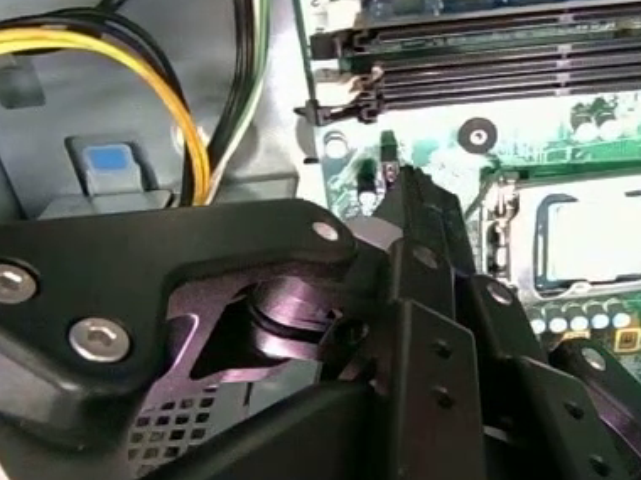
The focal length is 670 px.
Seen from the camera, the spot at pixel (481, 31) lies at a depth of 180 mm.
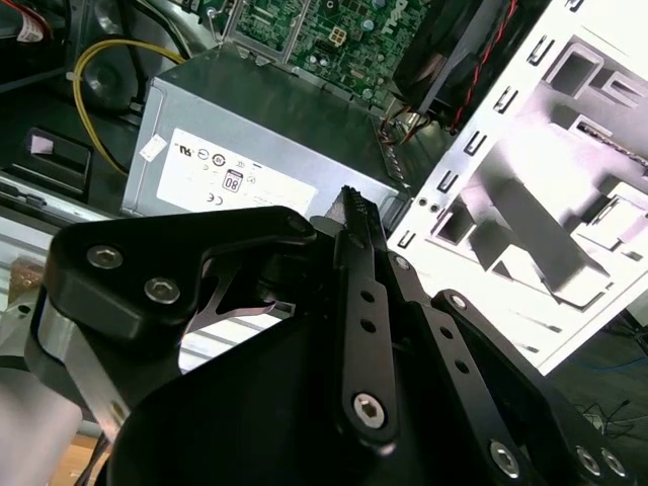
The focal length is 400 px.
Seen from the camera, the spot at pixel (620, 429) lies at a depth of 2027 mm.
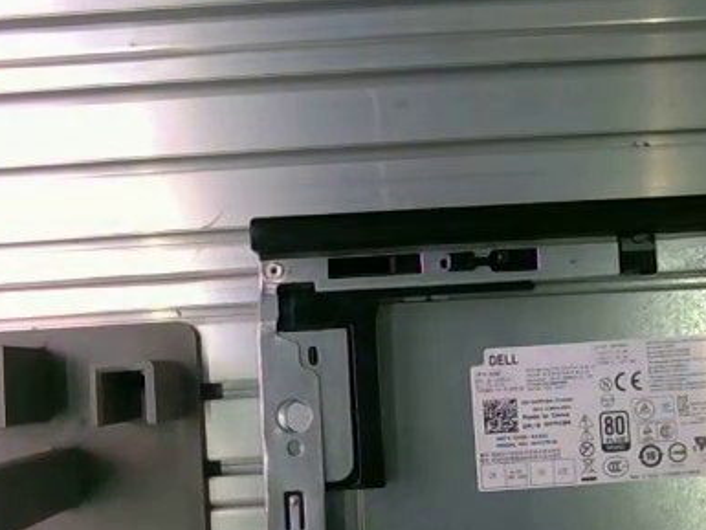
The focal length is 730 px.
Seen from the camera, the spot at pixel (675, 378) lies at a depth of 212 mm.
